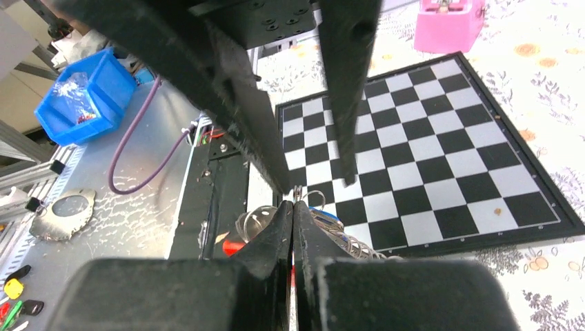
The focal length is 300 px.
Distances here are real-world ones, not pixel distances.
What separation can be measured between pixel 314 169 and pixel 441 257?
19.4 cm

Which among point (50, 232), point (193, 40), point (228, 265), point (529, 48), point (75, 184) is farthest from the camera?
point (75, 184)

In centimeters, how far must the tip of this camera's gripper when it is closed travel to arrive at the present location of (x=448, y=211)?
24.6

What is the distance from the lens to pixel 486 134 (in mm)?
365

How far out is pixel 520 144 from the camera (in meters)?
0.343

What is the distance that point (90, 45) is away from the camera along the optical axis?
0.877 meters

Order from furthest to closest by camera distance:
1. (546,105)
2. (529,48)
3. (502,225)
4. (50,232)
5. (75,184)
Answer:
(75,184), (50,232), (529,48), (546,105), (502,225)

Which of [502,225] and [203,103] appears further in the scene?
[502,225]

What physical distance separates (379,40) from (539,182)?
15.75 inches

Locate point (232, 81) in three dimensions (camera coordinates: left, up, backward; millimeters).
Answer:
(25, 35, -119)

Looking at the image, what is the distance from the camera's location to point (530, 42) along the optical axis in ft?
1.502

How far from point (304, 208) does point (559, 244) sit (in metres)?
0.310

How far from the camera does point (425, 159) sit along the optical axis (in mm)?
372

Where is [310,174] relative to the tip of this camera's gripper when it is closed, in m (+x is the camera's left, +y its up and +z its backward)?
(-0.023, 0.011, -0.272)

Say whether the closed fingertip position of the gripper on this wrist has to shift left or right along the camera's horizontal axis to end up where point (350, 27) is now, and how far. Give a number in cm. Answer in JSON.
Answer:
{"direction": "right", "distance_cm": 1.9}

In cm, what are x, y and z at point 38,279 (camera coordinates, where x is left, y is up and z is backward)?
(44.3, -19.1, -50.9)

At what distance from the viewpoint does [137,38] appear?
9.2 centimetres

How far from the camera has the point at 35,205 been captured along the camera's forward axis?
63.5cm

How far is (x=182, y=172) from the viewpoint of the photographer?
55.0 cm

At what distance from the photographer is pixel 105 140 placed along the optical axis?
2.389 feet

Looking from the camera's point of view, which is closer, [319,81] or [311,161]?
[311,161]

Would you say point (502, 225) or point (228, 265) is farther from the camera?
point (502, 225)

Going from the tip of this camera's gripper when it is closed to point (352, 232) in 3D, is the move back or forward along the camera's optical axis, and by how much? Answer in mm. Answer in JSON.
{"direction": "forward", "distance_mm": 200}

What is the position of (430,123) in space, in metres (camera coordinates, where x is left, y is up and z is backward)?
(-0.183, 0.062, -0.404)

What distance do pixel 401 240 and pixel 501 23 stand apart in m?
0.440

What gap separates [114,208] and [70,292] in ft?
2.009

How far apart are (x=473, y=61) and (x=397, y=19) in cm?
21.1
